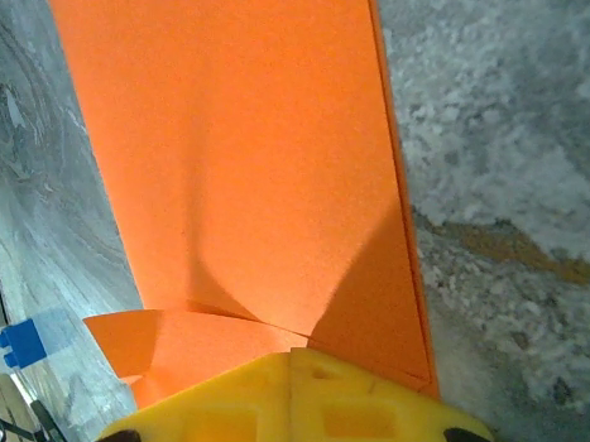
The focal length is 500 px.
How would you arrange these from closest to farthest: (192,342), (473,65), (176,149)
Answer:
(473,65)
(176,149)
(192,342)

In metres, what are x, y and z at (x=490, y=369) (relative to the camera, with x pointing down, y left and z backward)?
(0.018, -0.024, -0.062)

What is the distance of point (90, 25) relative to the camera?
116mm

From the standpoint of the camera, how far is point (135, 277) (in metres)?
0.15

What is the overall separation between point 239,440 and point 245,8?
0.06 meters

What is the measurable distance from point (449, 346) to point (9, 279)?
427 millimetres

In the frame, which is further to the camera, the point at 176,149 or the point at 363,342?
the point at 176,149

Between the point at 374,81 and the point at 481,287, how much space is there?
28 mm

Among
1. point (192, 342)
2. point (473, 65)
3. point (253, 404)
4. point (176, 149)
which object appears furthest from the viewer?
point (192, 342)

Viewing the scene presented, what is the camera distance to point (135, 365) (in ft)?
0.50

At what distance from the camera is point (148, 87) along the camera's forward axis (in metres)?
0.10

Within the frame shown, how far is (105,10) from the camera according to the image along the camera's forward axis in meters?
0.11

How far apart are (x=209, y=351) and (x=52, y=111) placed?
102mm

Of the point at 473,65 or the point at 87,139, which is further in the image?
the point at 87,139

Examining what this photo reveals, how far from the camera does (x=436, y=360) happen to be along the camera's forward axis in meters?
0.07

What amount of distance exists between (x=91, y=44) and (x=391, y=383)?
4.08 inches

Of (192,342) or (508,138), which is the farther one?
(192,342)

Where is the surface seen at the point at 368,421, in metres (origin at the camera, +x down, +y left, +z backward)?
(0.029, -0.011, -0.074)

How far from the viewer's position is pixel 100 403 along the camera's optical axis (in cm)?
27.2

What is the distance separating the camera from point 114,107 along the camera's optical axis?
0.12 meters

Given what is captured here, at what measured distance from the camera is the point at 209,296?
0.380 ft

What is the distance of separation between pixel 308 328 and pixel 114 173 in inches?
3.00

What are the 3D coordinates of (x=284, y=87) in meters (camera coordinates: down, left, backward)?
(-0.020, 0.002, -0.072)
